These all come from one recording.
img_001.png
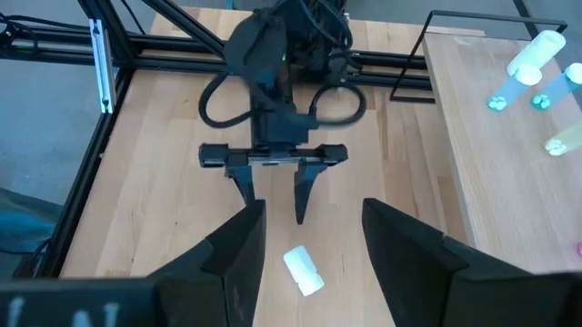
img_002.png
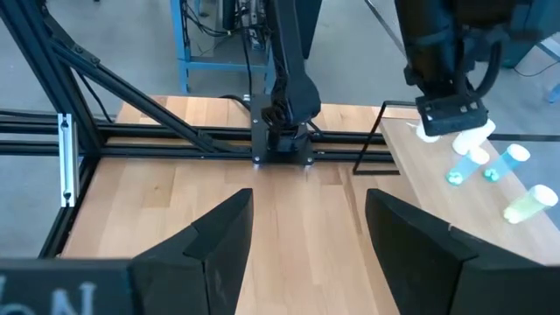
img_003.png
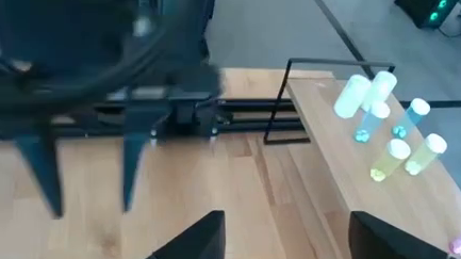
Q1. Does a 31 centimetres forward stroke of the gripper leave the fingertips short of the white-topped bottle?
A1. Yes.

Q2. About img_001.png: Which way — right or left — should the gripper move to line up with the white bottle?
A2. Right.

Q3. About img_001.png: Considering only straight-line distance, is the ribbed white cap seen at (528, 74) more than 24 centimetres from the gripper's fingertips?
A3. Yes.

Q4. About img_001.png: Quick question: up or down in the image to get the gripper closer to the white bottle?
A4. Up.

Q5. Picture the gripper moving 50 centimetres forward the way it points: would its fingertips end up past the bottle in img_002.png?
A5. Yes.

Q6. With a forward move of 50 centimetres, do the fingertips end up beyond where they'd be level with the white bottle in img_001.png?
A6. Yes.

